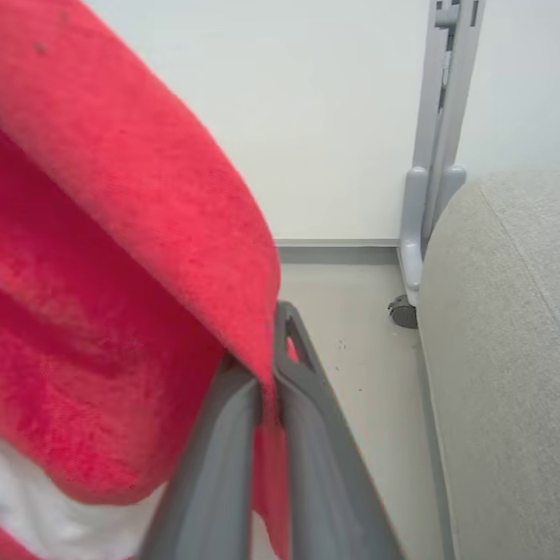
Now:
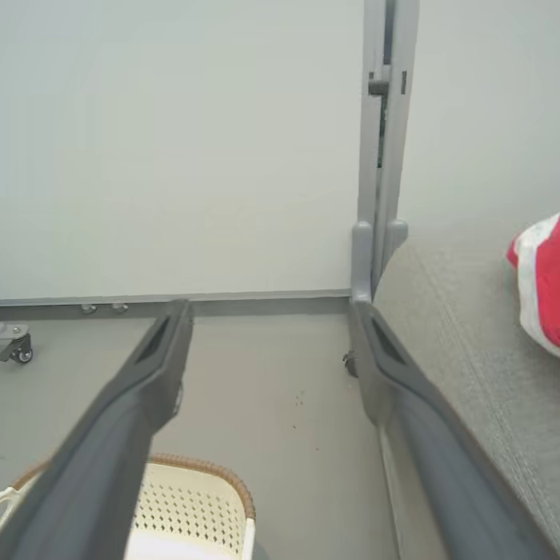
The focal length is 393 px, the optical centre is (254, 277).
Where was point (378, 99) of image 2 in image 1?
[444, 32]
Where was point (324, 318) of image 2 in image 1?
[370, 268]
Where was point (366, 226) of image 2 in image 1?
[422, 171]
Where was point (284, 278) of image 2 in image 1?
[331, 226]
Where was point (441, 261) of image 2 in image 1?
[509, 197]
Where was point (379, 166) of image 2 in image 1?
[440, 107]
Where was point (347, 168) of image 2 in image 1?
[406, 109]
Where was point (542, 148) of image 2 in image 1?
out of view
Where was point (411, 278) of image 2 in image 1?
[475, 216]
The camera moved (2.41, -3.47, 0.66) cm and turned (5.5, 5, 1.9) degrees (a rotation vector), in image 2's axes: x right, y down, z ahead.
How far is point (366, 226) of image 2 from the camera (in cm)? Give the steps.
Same point in image 1: (422, 171)
Lens distortion: small
With the camera's turn undone = (422, 171) rotated by (-5.5, -5, -1.9) degrees = (377, 209)
Disparity in y = 209 − 226 = -17 px
Pixels from centre = 209 − 277 = -68 px
Depth = (focal length × move down − pixels from centre × move ahead) / disparity = (393 × (-3.47) − (-68) × 0.66) / (-17) = (-1363.71 − (-44.88)) / (-17) = -1318.83 / (-17) = 77.6 cm
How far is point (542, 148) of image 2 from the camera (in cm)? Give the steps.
Same point in image 1: out of view, so can't triangulate
Estimated depth ≈ 67.5 cm
